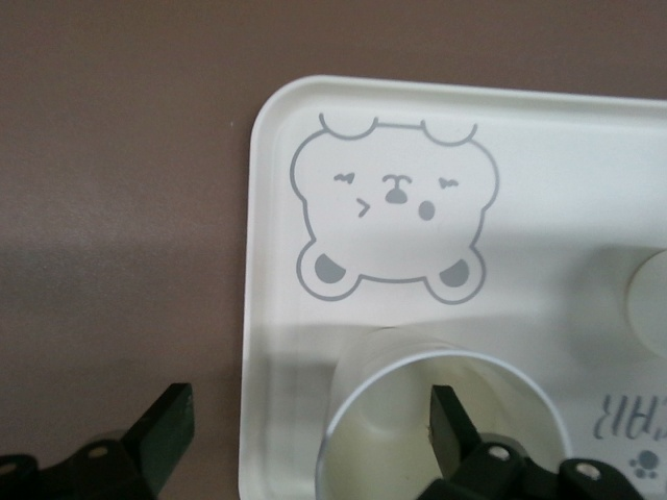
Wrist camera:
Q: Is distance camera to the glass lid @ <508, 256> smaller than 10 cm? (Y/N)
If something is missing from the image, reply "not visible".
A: not visible
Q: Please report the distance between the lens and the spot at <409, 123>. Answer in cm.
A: ~19.8 cm.
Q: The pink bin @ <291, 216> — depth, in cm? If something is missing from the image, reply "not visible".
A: not visible
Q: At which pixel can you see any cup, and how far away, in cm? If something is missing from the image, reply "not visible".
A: <386, 438>, 19.9 cm
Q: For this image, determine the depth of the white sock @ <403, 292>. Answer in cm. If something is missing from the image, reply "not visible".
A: not visible
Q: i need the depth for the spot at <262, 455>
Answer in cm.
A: ~19.3 cm.
